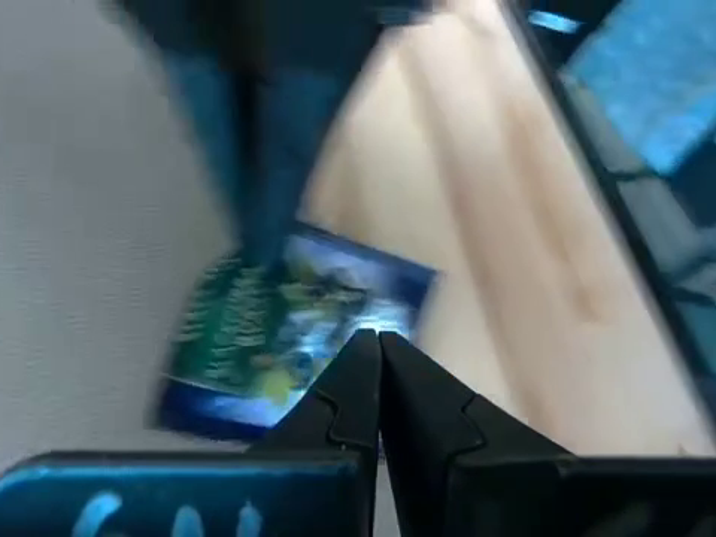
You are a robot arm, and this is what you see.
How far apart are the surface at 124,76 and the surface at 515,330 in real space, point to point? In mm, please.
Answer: Somewhere around 151 mm.
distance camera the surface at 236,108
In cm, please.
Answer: Approximately 10.8 cm.
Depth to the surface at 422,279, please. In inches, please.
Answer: Looks like 6.0 in.
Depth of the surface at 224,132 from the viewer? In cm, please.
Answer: It's about 11.1 cm away.
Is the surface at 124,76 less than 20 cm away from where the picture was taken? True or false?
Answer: true
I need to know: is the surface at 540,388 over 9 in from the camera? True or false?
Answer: false
